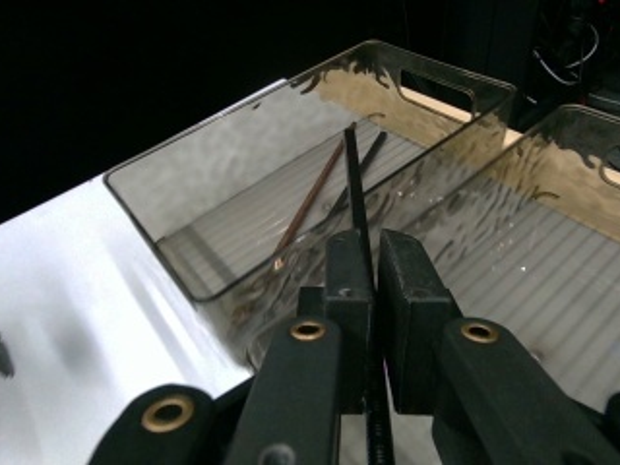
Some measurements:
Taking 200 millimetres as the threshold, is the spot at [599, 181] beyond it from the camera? Yep.
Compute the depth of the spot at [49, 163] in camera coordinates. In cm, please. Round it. 71 centimetres.
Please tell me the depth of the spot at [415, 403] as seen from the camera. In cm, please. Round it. 8 centimetres.
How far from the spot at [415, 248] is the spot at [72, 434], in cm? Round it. 26 centimetres.
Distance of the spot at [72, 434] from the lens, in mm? 255 millimetres.
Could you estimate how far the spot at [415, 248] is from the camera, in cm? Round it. 9 centimetres.
